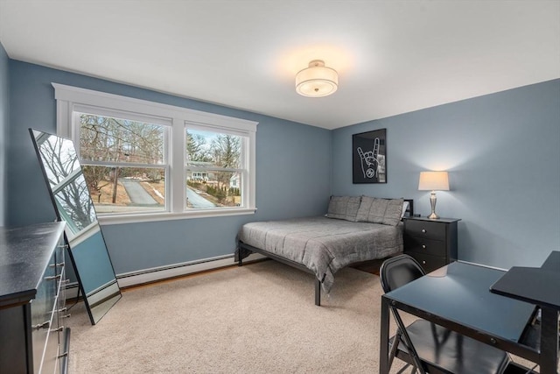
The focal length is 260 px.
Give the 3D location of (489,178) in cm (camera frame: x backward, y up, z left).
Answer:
(-329, 11, -269)

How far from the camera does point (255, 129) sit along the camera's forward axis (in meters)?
4.08

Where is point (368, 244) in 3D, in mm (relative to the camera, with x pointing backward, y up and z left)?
(-3080, -695, -1070)

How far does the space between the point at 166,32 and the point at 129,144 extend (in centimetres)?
161

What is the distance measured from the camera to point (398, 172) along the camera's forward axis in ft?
13.8

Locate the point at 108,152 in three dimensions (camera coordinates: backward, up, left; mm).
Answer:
(-2994, 399, 2013)

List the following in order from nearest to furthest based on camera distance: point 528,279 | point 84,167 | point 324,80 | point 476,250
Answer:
1. point 528,279
2. point 324,80
3. point 84,167
4. point 476,250

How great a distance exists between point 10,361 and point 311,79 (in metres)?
2.40

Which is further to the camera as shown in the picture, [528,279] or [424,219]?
[424,219]

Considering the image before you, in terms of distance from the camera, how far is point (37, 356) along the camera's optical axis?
800 millimetres

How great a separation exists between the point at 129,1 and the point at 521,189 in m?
4.29

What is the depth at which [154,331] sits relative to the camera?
2086mm

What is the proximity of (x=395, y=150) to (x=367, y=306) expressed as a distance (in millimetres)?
2705

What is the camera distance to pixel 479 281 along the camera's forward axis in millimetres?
1360

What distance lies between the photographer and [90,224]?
2.55 metres

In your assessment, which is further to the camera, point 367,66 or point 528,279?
point 367,66

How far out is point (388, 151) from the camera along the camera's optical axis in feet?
14.2

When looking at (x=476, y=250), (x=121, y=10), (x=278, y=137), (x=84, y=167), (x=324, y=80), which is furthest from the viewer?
(x=278, y=137)

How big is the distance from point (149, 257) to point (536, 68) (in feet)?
15.5

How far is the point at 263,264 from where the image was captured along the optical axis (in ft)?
12.8

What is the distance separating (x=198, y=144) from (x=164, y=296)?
78.8 inches

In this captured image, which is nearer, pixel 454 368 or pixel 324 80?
pixel 454 368

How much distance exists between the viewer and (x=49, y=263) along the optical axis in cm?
99
